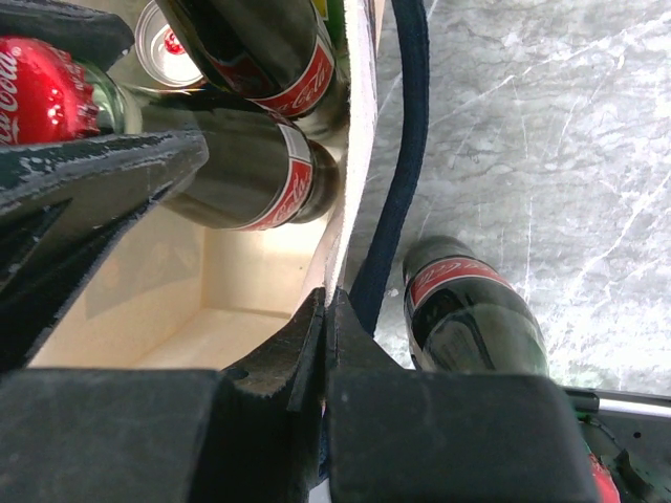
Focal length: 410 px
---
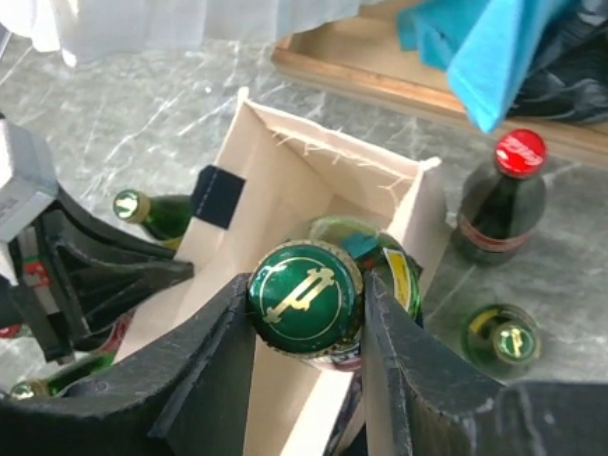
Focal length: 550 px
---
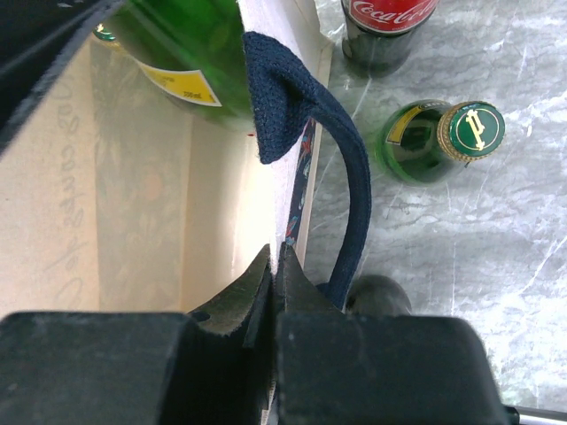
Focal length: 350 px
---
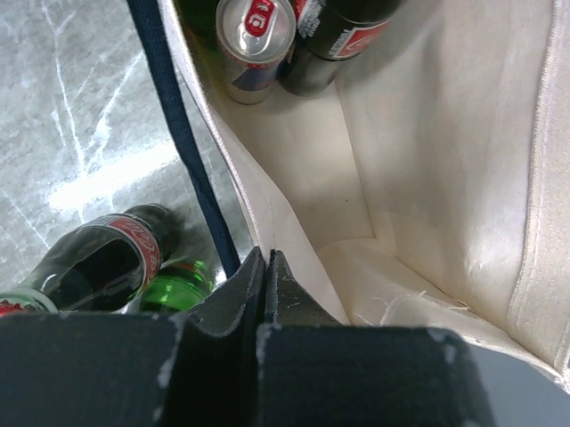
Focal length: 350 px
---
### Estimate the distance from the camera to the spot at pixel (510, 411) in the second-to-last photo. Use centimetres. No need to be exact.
roughly 35 cm

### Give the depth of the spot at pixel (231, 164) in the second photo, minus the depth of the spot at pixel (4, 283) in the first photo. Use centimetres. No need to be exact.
31 cm

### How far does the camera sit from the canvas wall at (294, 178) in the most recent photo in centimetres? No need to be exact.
roughly 37 cm

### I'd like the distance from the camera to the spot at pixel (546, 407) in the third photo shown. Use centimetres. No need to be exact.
roughly 35 cm

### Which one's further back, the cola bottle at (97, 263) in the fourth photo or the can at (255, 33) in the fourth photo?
the can

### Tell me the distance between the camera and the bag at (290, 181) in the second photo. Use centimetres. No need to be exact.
roughly 46 cm

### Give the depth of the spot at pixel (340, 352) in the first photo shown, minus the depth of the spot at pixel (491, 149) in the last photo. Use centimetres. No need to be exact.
-11 cm

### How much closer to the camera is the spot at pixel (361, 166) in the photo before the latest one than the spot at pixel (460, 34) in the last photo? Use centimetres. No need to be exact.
6 cm

